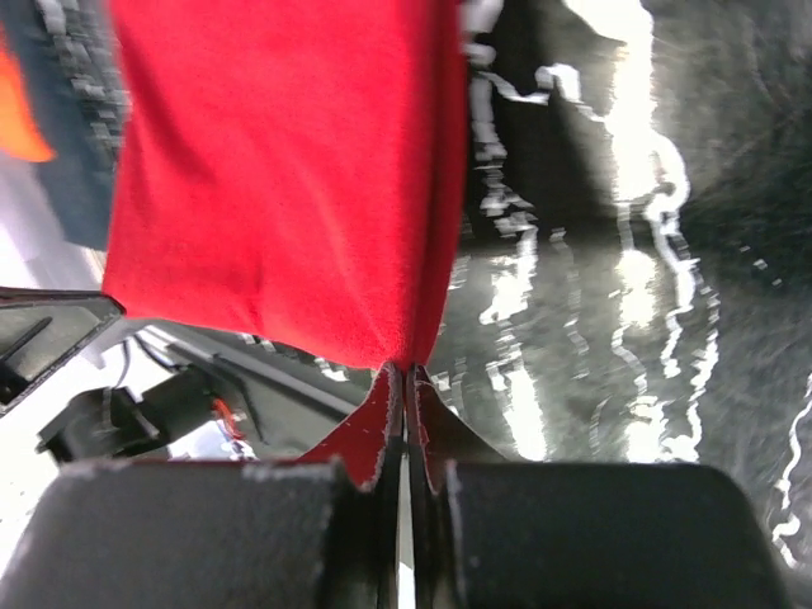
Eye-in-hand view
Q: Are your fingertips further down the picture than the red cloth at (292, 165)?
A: Yes.
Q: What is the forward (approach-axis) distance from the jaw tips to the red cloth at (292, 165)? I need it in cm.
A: 11.0 cm forward.
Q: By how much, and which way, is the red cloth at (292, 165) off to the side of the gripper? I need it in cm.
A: Around 5.1 cm left.
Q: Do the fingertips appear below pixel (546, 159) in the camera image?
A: Yes.
